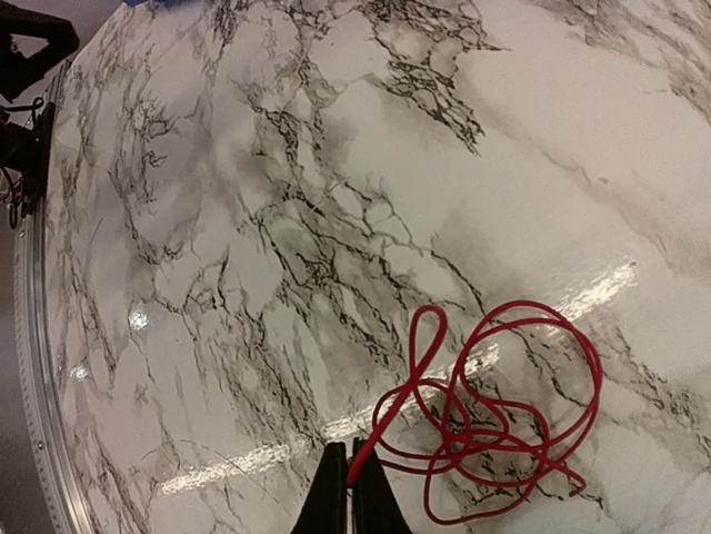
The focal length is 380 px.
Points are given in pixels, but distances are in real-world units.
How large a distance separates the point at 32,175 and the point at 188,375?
439 mm

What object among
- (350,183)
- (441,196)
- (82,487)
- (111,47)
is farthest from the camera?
(111,47)

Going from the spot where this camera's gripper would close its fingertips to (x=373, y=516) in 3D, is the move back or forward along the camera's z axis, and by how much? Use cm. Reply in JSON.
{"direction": "back", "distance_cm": 3.3}

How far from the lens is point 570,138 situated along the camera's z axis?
132 millimetres

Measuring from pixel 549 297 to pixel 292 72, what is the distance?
0.180m

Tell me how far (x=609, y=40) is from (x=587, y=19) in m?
0.016

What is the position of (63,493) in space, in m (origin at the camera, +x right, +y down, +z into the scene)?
(-0.275, 0.223, 0.255)

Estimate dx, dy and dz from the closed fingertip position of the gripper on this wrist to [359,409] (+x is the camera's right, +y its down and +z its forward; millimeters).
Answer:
(4, 8, 56)

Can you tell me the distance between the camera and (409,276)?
15.2cm

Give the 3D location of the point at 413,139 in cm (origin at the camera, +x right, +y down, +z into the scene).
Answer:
(3.0, -5.5, 16.2)

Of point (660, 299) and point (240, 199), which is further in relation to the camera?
point (240, 199)

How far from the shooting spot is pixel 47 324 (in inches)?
11.87

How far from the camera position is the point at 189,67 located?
26.0 cm

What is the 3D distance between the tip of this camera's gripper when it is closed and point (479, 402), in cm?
6.1

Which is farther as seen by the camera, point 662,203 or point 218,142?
point 218,142

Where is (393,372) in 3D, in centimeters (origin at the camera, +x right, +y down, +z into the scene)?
(1.9, 4.3, 14.7)

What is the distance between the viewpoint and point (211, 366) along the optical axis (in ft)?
0.619

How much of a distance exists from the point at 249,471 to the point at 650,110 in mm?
247

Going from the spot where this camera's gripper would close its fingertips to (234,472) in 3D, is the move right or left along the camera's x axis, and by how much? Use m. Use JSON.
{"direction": "left", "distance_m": 0.058}

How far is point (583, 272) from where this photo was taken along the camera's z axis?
12.2 cm

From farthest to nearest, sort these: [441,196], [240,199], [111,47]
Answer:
[111,47]
[240,199]
[441,196]

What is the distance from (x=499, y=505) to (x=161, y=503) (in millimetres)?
198

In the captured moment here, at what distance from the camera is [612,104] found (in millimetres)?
125

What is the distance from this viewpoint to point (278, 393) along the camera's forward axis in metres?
0.168

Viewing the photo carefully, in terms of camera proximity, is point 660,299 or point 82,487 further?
point 82,487

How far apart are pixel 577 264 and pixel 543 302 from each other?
19mm

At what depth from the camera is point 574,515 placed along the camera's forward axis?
0.104 meters
